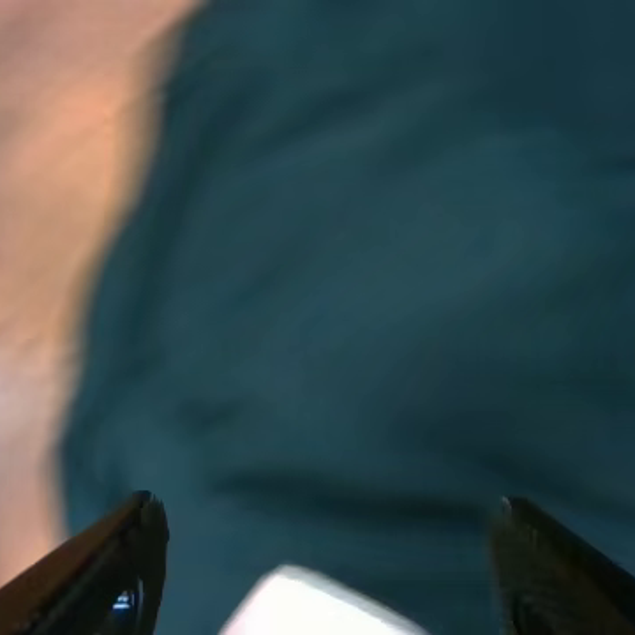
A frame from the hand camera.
Distance of the black T-shirt located at (500, 258) from the lens?
24.5 centimetres
Which direction and how far sideways to align the fingertips with the black T-shirt located at (500, 258)?
right: 7.4 centimetres
